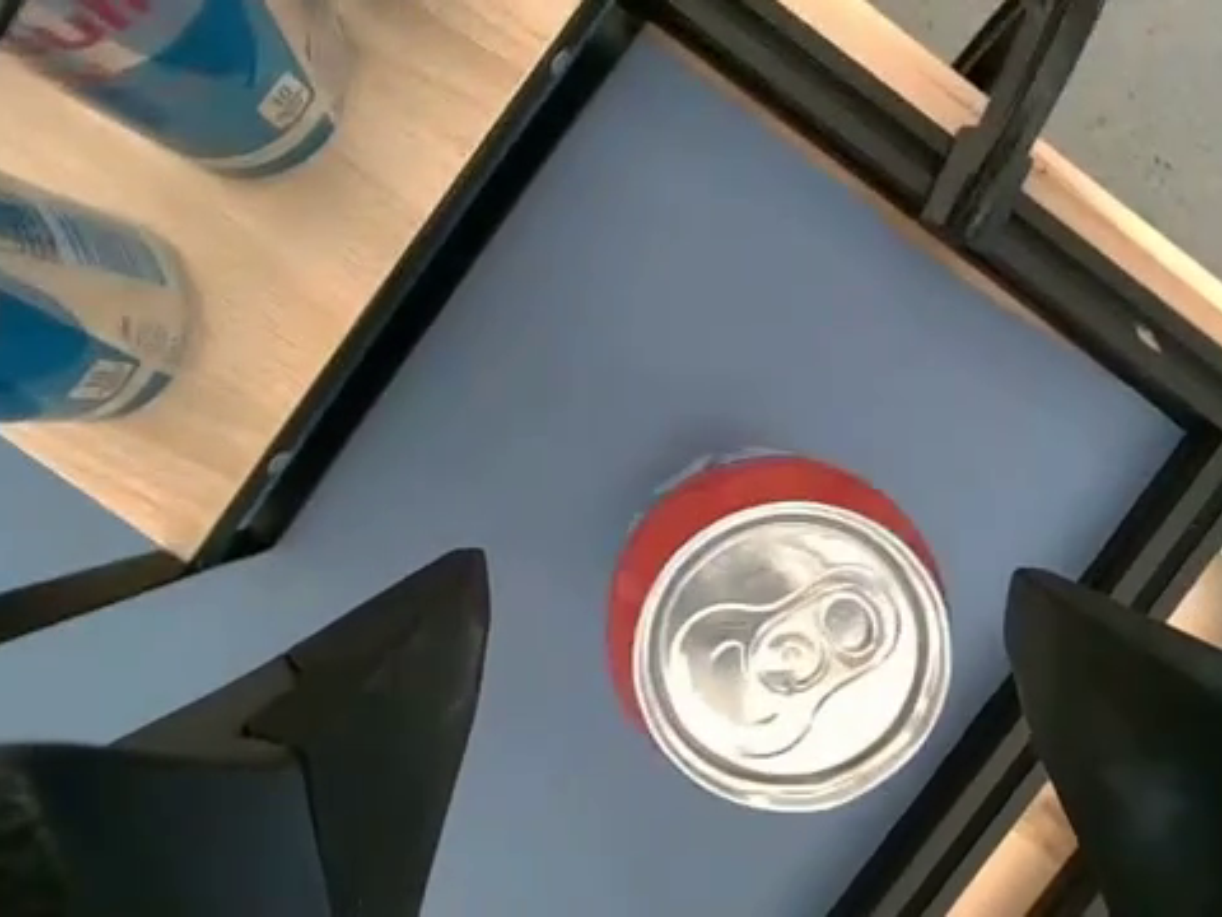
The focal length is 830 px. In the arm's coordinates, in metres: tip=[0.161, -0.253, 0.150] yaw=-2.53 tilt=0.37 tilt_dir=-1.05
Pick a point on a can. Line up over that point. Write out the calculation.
Can: pixel (780, 640)
Where the gripper would land: (733, 576)
Gap right in the image ≈ 0.008 m
Gap up in the image ≈ -0.010 m
Image right, in the arm's axes = (cos(yaw), sin(yaw)) = (cos(-2.53), sin(-2.53)) = (-0.819, -0.574)
Image up, in the arm's axes = (-sin(yaw), cos(yaw)) = (0.574, -0.819)
Move = gap right × image right + gap up × image up = 0.008 × (-0.819, -0.574) + (-0.010) × (0.574, -0.819) = (-0.012, 0.004) m
New position = tip + move = (0.161, -0.253) + (-0.012, 0.004) = (0.149, -0.249) m
Length of the move = √((-0.012)² + 0.004²) = 0.013 m
Lined up before moving (within 0.02 m)? 0.013 < 0.02, so yes
